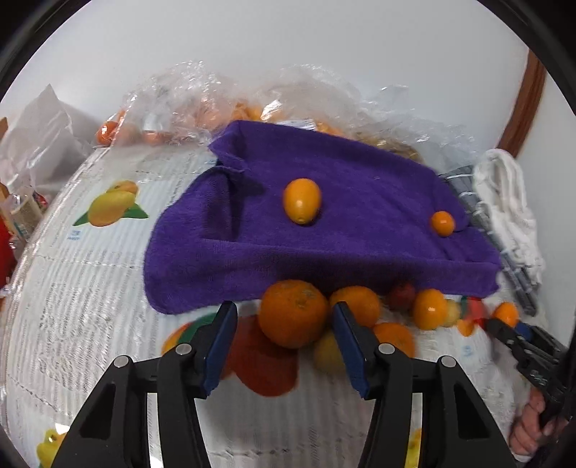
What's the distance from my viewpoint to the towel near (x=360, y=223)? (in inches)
8.1 inches
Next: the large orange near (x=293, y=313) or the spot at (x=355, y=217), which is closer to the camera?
The large orange near (x=293, y=313)
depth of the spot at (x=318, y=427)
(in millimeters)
96 millimeters
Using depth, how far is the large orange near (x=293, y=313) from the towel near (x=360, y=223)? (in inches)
5.1 inches
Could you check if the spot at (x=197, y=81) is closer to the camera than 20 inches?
Yes
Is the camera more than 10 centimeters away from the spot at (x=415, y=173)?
Yes
